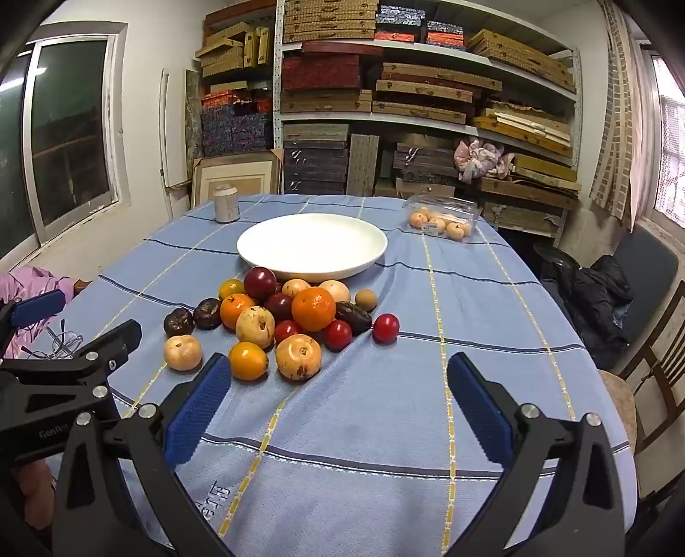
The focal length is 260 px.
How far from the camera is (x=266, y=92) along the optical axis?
5.271 ft

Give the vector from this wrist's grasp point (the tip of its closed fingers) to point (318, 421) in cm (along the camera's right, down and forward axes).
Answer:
(-1.8, 8.5, 7.7)

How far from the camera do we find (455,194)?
1379mm

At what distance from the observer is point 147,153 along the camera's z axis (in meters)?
1.110

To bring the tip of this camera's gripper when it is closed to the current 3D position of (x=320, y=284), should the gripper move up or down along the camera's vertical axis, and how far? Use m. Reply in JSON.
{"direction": "up", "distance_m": 0.033}

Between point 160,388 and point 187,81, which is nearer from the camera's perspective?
point 160,388

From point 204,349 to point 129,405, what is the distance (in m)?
0.116

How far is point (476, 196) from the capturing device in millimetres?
1305

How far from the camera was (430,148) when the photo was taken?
128.4 cm

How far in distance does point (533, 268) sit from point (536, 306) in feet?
4.118

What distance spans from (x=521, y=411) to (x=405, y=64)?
1.657 metres

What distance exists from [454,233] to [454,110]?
110.7 centimetres

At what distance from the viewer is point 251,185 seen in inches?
56.97

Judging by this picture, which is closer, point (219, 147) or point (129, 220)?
point (129, 220)

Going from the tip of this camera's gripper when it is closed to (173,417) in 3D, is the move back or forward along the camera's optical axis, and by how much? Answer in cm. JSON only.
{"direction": "back", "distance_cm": 6.4}

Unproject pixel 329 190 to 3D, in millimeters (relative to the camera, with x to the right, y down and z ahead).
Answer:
(-56, -556, 1527)

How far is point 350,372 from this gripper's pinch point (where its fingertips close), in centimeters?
13.9

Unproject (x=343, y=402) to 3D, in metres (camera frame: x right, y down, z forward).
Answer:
(0.005, 0.111, 0.225)

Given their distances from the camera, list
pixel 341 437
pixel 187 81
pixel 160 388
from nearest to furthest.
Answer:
1. pixel 341 437
2. pixel 160 388
3. pixel 187 81

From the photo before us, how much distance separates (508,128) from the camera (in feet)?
3.408

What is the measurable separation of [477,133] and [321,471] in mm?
1611

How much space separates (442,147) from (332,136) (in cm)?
64.2

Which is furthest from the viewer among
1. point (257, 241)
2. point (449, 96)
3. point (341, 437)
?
point (449, 96)

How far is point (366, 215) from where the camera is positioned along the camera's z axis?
0.655 metres

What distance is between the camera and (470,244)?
530 mm

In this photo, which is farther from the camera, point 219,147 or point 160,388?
point 219,147

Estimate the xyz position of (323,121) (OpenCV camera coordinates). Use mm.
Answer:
(-89, -936, 1336)
